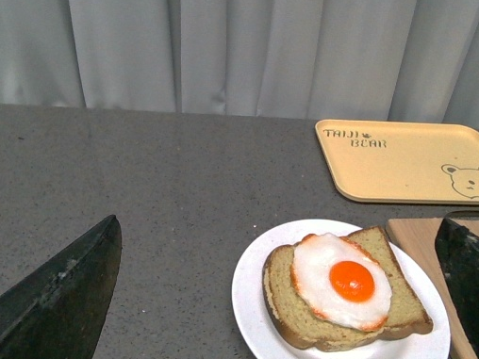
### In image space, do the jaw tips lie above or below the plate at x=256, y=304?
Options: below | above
above

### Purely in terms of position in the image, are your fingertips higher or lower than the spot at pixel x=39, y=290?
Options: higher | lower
higher

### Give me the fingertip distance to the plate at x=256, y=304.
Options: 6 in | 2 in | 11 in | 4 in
11 in

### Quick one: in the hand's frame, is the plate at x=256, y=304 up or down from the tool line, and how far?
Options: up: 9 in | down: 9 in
down: 9 in

